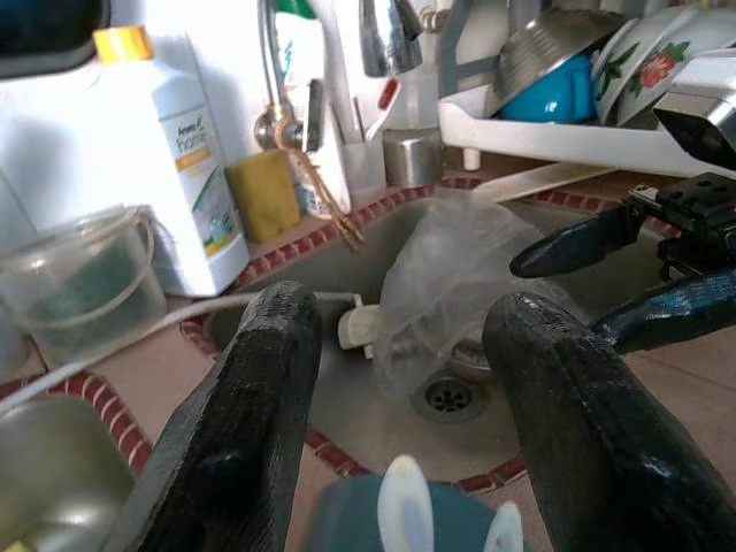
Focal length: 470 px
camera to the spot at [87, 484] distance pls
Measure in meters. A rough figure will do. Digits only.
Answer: 0.39
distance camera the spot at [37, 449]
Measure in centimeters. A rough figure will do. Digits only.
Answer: 36
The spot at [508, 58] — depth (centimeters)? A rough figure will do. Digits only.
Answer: 62
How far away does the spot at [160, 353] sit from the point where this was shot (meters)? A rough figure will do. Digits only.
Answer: 0.37
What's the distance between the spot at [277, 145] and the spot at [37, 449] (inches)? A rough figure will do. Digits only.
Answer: 14
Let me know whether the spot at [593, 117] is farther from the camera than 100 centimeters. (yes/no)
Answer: No
